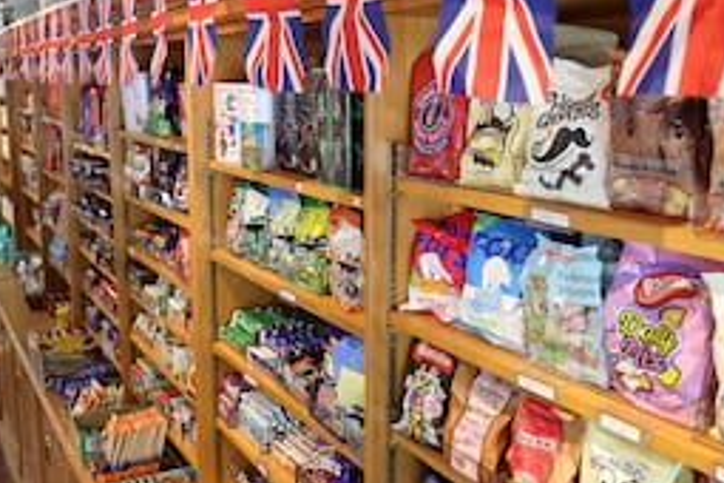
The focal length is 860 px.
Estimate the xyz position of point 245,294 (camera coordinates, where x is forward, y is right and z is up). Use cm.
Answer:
(266, -36, -16)

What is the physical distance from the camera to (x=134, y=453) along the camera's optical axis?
3200 millimetres

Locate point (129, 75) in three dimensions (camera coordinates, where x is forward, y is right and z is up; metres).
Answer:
(3.39, -0.91, 0.64)

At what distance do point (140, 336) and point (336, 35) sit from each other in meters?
2.29

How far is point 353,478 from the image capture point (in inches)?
80.4

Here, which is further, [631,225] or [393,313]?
[393,313]

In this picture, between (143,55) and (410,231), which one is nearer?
(410,231)

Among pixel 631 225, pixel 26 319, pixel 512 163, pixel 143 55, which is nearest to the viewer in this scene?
pixel 631 225

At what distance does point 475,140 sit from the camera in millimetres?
1532

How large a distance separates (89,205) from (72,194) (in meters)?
0.26

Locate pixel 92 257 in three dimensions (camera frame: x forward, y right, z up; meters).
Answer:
(4.43, -1.39, -0.08)

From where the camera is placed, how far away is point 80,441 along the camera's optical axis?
340cm

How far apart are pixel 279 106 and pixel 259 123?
0.08 m

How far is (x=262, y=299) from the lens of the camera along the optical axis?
2.69 metres

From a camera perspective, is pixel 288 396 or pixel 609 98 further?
pixel 288 396

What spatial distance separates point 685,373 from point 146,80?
268 centimetres

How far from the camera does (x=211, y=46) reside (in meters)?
2.35

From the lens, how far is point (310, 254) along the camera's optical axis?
2.16 m

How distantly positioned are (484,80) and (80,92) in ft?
11.9

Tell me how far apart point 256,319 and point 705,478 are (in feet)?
5.13

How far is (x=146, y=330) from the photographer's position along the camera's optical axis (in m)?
3.57

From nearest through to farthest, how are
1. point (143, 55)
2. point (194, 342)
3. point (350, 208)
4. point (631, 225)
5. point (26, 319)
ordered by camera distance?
point (631, 225)
point (350, 208)
point (194, 342)
point (143, 55)
point (26, 319)

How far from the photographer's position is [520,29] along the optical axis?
1.19 m
